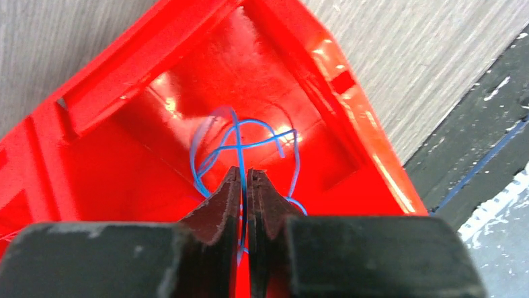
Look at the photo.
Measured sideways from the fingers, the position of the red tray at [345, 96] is 3.4 centimeters to the right.
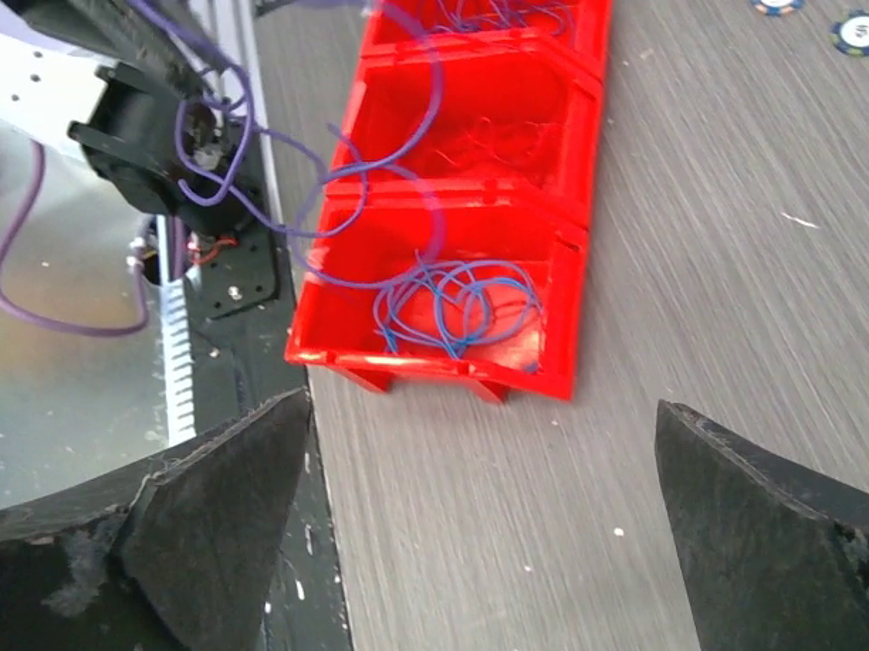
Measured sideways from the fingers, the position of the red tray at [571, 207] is 5.7 centimeters to the right.
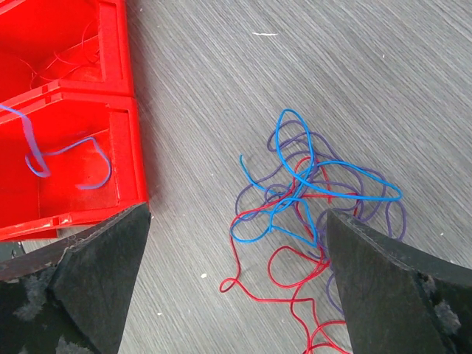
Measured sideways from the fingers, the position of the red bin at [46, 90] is 17.8 centimeters to the left.
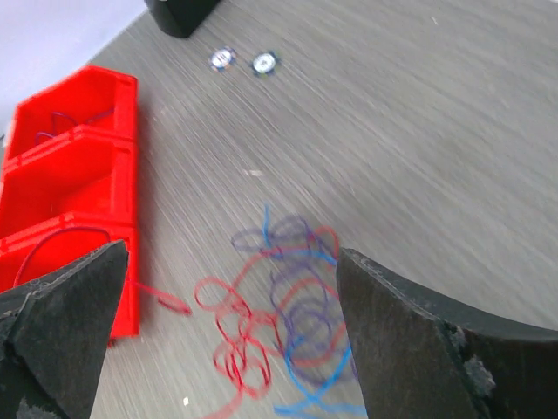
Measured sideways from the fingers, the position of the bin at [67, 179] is 23.0 centimeters to the left.
